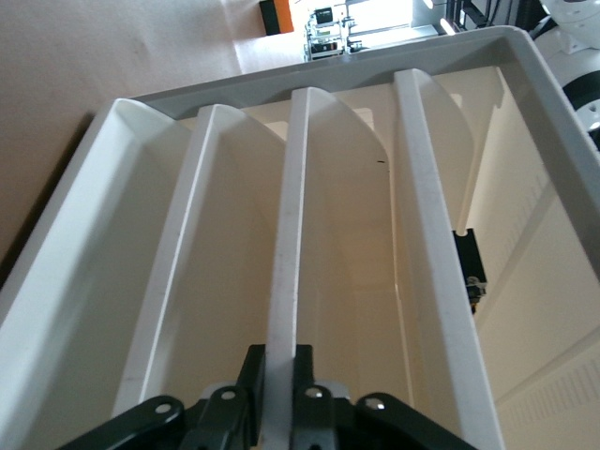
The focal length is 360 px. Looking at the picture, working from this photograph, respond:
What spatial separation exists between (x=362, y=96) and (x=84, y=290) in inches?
8.25

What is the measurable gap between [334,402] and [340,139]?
0.581 feet

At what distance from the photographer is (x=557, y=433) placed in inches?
7.89

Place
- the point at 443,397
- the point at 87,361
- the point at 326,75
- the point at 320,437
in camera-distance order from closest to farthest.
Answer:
the point at 320,437
the point at 443,397
the point at 87,361
the point at 326,75

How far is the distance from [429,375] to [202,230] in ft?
0.474

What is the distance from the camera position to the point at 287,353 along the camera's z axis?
0.480ft

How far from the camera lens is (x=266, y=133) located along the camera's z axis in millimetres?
257

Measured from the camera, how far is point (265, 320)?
0.897 ft

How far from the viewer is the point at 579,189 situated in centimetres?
15.9

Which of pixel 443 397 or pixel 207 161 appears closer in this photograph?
pixel 443 397

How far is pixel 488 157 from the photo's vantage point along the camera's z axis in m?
0.254

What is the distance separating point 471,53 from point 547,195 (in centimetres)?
9.9

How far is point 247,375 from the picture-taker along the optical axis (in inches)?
5.28

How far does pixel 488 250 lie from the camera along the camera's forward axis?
266mm

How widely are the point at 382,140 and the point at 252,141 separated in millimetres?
92

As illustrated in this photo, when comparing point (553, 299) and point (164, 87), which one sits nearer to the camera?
point (553, 299)

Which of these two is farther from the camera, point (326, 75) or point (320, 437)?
point (326, 75)

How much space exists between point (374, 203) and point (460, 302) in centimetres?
15.6

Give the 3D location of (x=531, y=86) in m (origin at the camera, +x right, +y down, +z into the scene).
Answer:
(0.122, -0.076, 0.193)

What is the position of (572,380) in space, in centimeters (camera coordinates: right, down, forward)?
(13.9, 7.8, 18.6)

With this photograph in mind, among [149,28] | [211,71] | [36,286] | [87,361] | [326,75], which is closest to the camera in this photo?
[36,286]

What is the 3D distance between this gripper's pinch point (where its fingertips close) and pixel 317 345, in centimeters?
9.4

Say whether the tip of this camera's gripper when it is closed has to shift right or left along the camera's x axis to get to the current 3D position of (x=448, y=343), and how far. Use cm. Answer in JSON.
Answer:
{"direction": "right", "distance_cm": 6.5}

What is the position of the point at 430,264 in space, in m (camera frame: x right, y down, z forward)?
(0.054, 0.015, 0.154)

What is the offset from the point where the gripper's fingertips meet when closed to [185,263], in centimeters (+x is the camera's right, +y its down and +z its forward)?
(-5.4, -4.3, 3.3)

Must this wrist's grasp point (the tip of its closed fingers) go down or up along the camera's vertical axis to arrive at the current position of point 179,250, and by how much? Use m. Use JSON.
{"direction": "up", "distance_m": 0.051}

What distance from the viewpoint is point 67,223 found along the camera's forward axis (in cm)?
20.2
